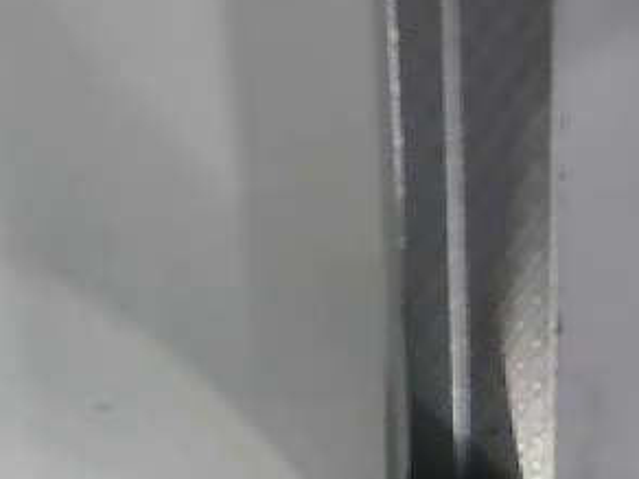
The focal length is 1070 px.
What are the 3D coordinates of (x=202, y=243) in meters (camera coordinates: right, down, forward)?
(-0.012, 0.000, 0.112)

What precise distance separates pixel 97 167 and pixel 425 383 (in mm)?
41

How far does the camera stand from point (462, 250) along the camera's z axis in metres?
0.112

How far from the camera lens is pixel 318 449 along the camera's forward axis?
0.121 metres

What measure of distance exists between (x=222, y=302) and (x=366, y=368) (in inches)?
0.68

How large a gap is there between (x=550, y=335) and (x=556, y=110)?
0.98 inches

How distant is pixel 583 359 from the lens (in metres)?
0.117

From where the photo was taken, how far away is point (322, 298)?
0.114 m

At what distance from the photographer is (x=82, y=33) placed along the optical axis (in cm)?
10.5

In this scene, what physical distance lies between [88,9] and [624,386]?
69 millimetres

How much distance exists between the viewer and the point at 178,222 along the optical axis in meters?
0.112

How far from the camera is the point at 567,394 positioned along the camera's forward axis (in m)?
0.119

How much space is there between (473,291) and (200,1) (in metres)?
0.040

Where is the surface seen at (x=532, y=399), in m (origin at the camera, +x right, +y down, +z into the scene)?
(0.024, 0.018, 0.118)

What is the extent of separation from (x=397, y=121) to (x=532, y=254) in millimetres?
20

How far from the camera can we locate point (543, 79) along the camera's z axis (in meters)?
0.107

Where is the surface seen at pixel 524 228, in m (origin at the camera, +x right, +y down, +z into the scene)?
(0.022, -0.001, 0.112)

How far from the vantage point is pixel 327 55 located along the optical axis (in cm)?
10.6
